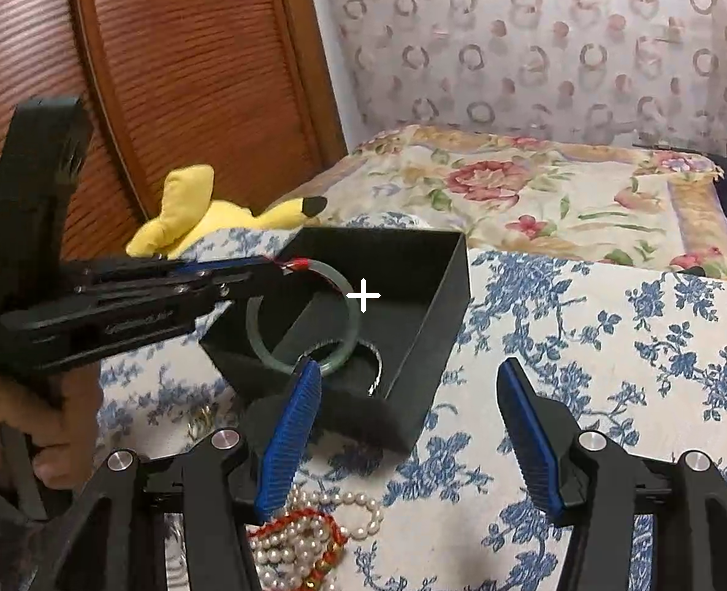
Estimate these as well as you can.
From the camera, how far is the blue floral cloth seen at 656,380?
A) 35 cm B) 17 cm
B
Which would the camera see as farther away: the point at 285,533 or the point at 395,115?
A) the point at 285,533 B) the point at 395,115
B
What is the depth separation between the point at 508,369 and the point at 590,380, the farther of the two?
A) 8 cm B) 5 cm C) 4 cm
A
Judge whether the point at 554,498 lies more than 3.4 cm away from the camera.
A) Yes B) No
A
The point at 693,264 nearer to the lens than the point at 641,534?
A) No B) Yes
A
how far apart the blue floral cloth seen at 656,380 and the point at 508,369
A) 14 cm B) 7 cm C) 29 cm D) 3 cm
A
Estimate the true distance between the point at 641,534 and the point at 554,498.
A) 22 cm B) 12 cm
B
